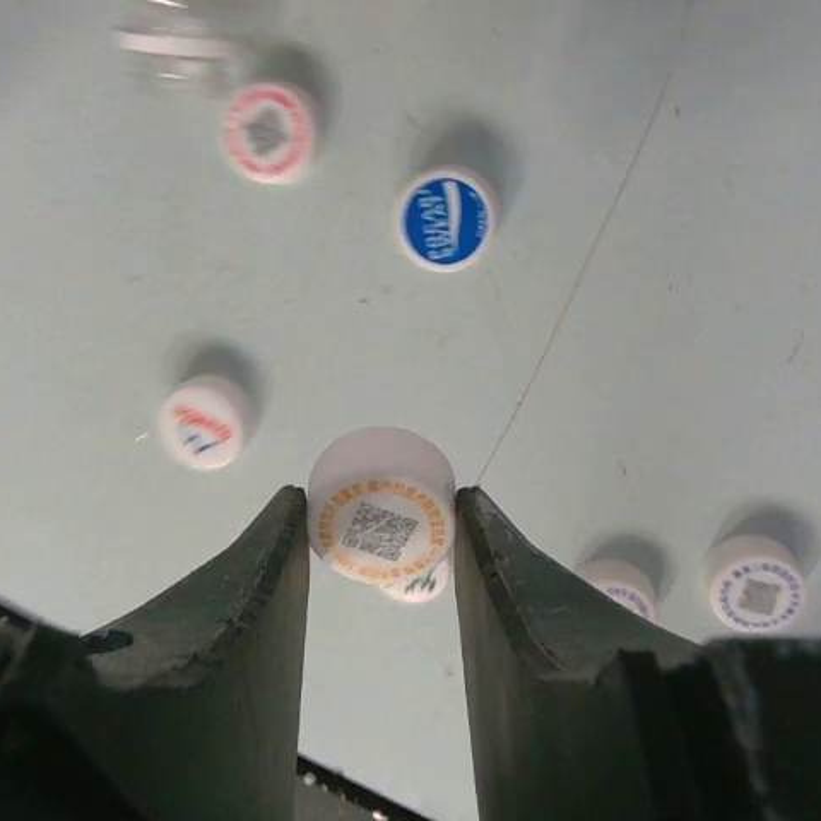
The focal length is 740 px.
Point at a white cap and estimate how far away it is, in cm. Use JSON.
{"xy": [755, 577], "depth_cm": 23.1}
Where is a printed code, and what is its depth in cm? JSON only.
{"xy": [377, 534], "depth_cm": 14.0}
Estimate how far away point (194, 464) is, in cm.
25.7
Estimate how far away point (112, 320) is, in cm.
25.8
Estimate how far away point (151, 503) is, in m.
0.28
